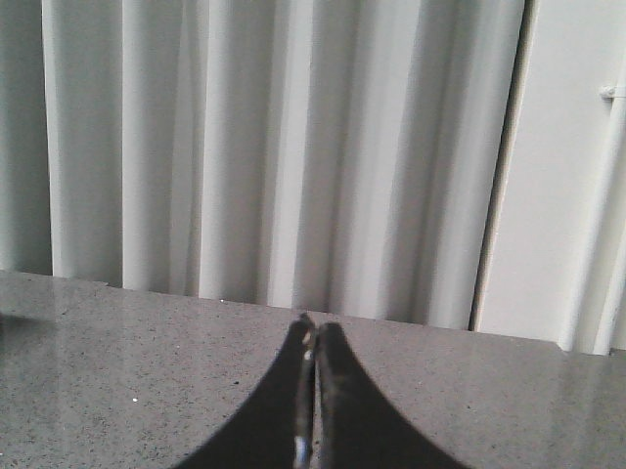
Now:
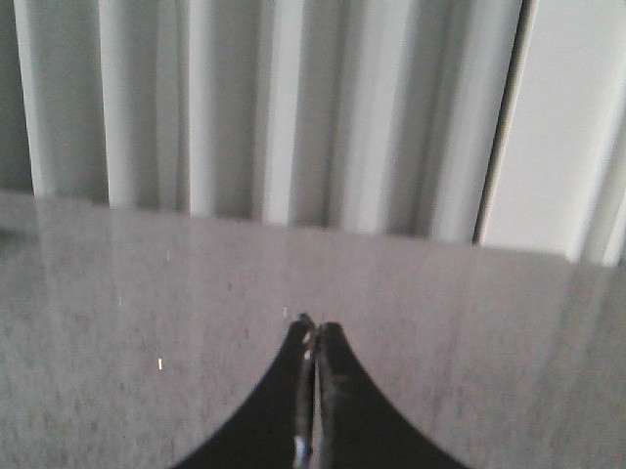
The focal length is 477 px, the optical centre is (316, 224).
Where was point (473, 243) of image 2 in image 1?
[469, 331]
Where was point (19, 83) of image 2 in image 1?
[46, 173]
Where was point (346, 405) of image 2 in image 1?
on the gripper
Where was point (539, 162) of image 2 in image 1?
[528, 256]
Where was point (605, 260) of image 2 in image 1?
[596, 350]
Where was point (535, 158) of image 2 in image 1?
[524, 252]
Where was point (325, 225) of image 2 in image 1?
[327, 312]
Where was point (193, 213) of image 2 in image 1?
[201, 298]
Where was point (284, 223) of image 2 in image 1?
[288, 307]
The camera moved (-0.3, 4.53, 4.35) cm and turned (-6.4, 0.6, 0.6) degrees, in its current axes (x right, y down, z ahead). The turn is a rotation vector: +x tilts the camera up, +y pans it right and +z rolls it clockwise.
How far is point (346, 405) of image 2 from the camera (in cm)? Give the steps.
In image 1: it moves with the camera, so can't triangulate
Estimated depth ≈ 7.7 cm
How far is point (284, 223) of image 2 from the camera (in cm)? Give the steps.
In image 1: (288, 307)
Lens distortion: small
With the camera's turn undone = (288, 307) rotated by (6.4, -0.6, -0.6) degrees = (284, 253)
Shift in y = 253 - 223 = 30 px
Pixels from centre = 253 - 224 = 29 px
Depth = (focal length × move down - pixels from centre × move ahead) / shift = (477 × 4.53 - 29 × 4.35) / 30 = (2160.81 - 126.15) / 30 = 2034.66 / 30 = 67.8 cm
